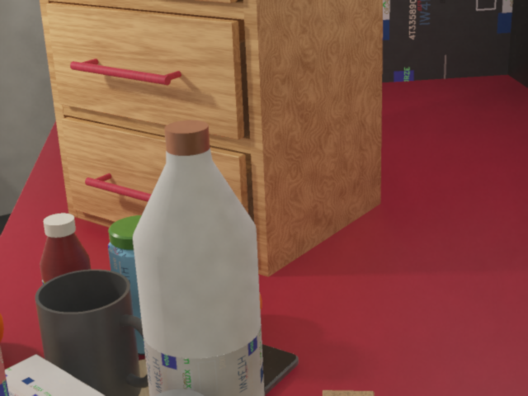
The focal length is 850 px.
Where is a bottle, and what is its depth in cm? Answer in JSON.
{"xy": [198, 276], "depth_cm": 57.4}
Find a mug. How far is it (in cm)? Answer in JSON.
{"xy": [91, 333], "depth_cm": 76.2}
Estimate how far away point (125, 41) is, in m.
1.046
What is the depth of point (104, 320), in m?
0.763
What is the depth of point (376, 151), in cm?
120.5
